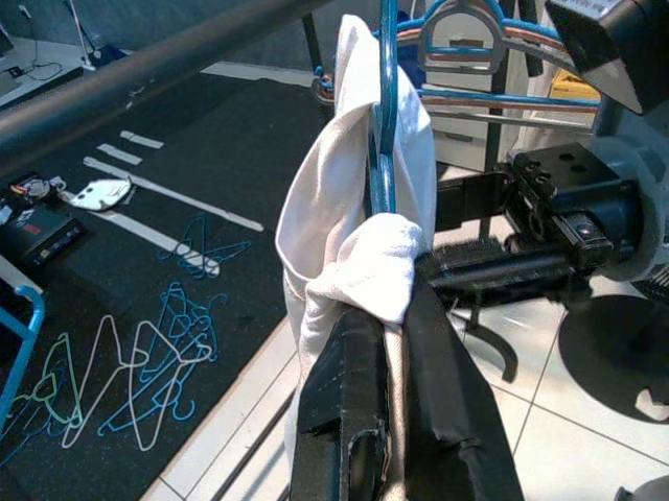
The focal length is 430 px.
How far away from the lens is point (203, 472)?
3.063ft

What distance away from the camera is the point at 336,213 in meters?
0.138

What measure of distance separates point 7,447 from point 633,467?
141.4 cm

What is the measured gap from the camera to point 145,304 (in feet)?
4.124

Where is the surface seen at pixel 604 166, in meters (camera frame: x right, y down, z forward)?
(0.099, -0.031, 0.155)

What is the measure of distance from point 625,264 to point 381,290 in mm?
133

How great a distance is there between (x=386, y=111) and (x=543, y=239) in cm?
8.3

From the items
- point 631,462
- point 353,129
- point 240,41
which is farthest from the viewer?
point 631,462

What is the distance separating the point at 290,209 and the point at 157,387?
109.5 centimetres

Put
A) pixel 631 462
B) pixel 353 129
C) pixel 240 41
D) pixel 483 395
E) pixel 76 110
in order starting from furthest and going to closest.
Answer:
pixel 631 462 → pixel 240 41 → pixel 76 110 → pixel 353 129 → pixel 483 395

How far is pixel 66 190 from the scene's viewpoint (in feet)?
5.577

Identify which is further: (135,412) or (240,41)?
(135,412)

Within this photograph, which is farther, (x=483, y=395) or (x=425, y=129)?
(x=425, y=129)

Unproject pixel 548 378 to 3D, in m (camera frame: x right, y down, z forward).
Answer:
(0.514, 0.317, 1.023)

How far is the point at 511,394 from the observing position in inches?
39.66

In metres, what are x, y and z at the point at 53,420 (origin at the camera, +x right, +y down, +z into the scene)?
(-0.709, 0.428, 1.046)

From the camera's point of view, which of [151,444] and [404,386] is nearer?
[404,386]

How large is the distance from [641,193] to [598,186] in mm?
15

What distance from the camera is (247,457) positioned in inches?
33.04

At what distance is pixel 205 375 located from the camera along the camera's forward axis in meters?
1.081

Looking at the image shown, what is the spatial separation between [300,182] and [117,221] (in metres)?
1.603

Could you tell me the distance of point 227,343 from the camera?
1135 millimetres

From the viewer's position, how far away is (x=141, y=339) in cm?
117.3
